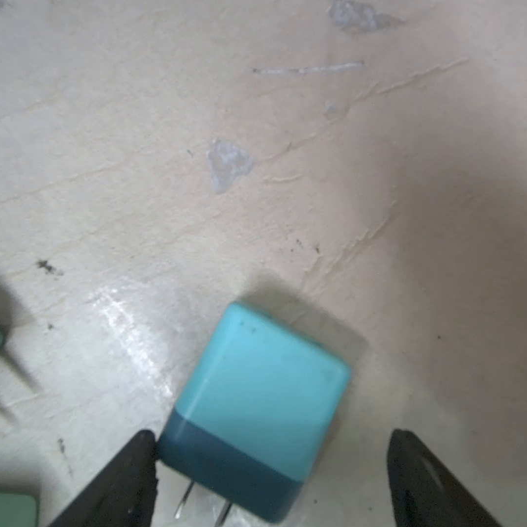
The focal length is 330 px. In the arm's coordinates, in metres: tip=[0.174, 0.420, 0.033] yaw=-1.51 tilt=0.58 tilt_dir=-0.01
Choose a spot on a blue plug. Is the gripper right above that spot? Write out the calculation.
Blue plug: pixel (269, 380)
Where the gripper would land: (277, 452)
Gap right in the image: about -0.002 m
Gap up in the image: about 0.020 m
Image right, in the arm's axes = (cos(yaw), sin(yaw)) = (cos(-1.51), sin(-1.51)) = (0.061, -0.998)
Image up, in the arm's axes = (-sin(yaw), cos(yaw)) = (0.998, 0.061)
Move = gap right * image right + gap up * image up = -0.002 * (0.061, -0.998) + 0.020 * (0.998, 0.061) = (0.020, 0.003) m
New position = tip + move = (0.174, 0.420) + (0.020, 0.003) = (0.194, 0.423) m
Length of the move = sqrt(0.020^2 + 0.003^2) = 0.02022 m
Lined up (within 0.02 m)? 0.02022 >= 0.02, so no
